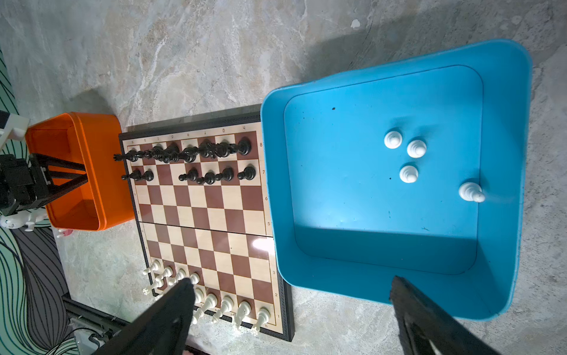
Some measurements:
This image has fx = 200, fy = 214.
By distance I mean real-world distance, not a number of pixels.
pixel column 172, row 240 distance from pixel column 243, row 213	158 millimeters.
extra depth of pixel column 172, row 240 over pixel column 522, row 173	206 millimeters.
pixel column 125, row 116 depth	345 millimeters.
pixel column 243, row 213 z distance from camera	265 millimeters.
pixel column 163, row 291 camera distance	336 millimeters.
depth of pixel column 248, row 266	278 millimeters.
